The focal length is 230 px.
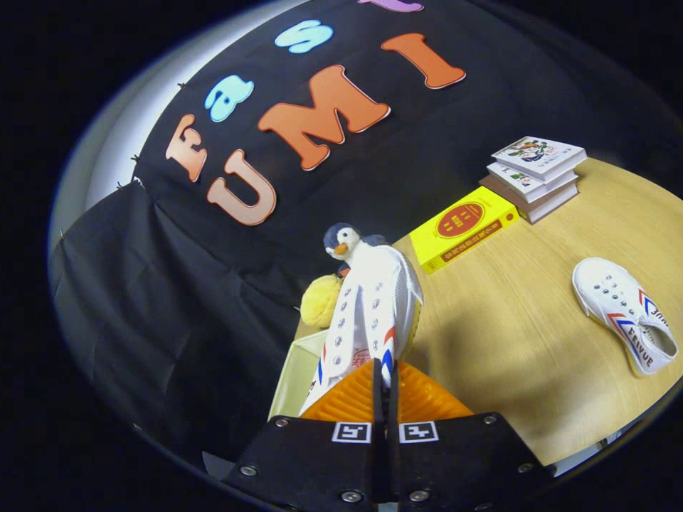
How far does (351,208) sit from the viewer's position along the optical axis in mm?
806

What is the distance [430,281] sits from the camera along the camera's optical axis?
1.653 feet

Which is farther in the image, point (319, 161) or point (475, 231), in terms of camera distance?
point (319, 161)

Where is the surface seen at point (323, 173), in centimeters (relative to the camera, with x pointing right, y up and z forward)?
(-7.1, 32.1, 74.9)

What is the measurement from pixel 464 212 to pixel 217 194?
0.941 meters

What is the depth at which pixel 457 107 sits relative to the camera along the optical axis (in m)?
0.520

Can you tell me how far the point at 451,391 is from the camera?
0.261m

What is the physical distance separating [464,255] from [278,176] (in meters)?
0.682

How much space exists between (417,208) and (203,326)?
108.5 centimetres

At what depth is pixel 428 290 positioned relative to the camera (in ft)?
1.587

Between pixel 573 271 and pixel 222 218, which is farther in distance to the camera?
pixel 222 218

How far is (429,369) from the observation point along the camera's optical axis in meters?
0.322

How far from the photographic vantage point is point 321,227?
877mm

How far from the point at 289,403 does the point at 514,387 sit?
35.1 cm

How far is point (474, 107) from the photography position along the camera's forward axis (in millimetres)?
501

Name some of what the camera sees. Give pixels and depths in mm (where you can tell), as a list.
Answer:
- penguin toy [342,244]: 591 mm
- wooden table [512,335]: 261 mm
- pale storage box [296,373]: 366 mm
- white shoe [371,312]

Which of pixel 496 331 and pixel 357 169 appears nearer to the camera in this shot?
pixel 496 331

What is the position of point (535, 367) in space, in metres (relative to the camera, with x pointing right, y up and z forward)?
(0.248, -0.171, 0.193)
